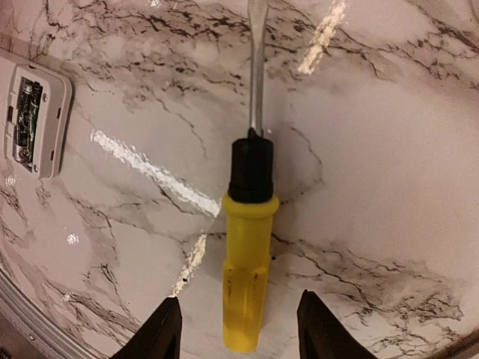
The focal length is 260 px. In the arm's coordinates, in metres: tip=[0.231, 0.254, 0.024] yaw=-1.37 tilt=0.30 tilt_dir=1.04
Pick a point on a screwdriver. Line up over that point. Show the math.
Screwdriver: pixel (250, 202)
Where the gripper would land: (239, 306)
Error right in the image ≈ 0.003 m
Error up in the image ≈ 0.045 m
Image right, in the arm's axes = (cos(yaw), sin(yaw)) = (cos(-1.37), sin(-1.37)) = (0.199, -0.980)
Image up, in the arm's axes = (-sin(yaw), cos(yaw)) = (0.980, 0.199)
Move = error right × image right + error up × image up = 0.003 × (0.199, -0.980) + 0.045 × (0.980, 0.199) = (0.045, 0.006) m
Target = tip + move = (0.231, 0.254) + (0.045, 0.006) = (0.276, 0.260) m
Length of the move = √(0.045² + 0.006²) = 0.045 m
Already lined up (within 0.02 m)? 0.045 ≥ 0.02, so no
